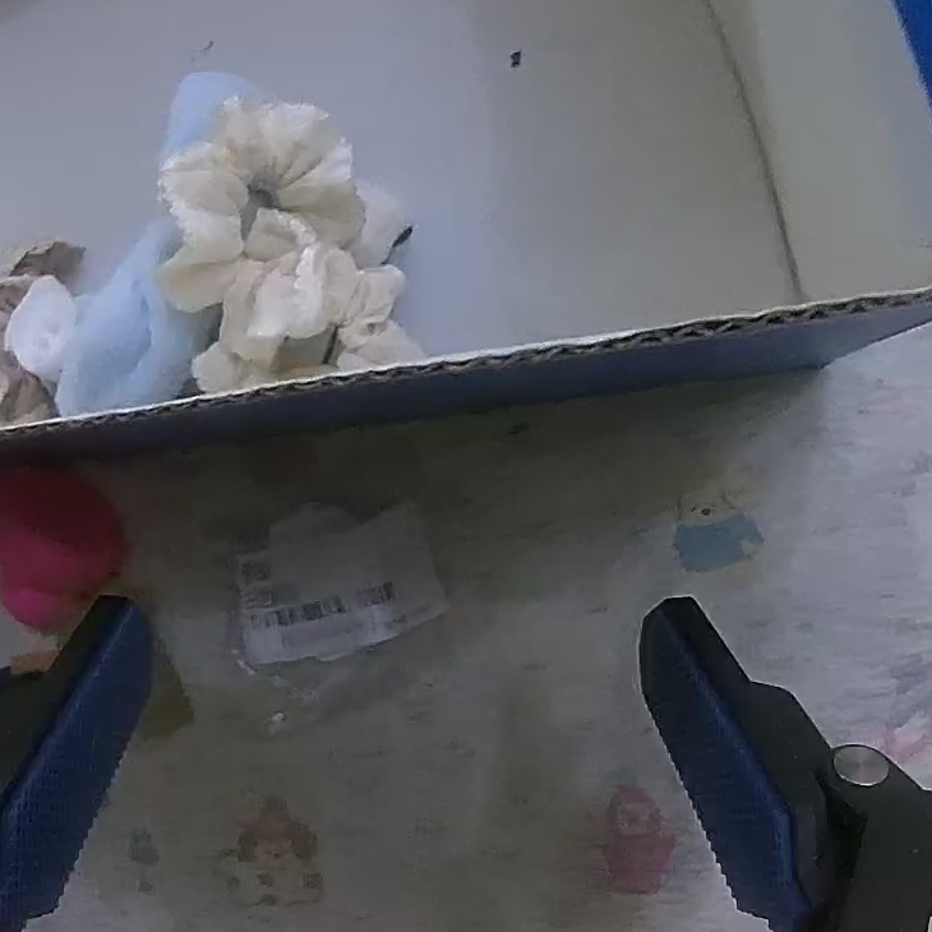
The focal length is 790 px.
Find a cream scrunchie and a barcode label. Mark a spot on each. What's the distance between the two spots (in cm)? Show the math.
Cream scrunchie: pixel (281, 249), depth ≈ 15.5 cm
Barcode label: pixel (338, 607), depth ≈ 19.0 cm
Offset across the image ≈ 8.2 cm
Depth offset = 19.0 − 15.5 = 3.5 cm
Straight-line distance = √(offset across the image² + depth offset²) = √(8.2² + 3.5²) = 8.9 cm
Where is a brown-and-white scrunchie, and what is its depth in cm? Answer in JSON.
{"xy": [26, 326], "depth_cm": 18.1}
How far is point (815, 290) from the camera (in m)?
0.16
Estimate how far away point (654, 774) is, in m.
0.16
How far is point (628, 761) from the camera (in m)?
0.16
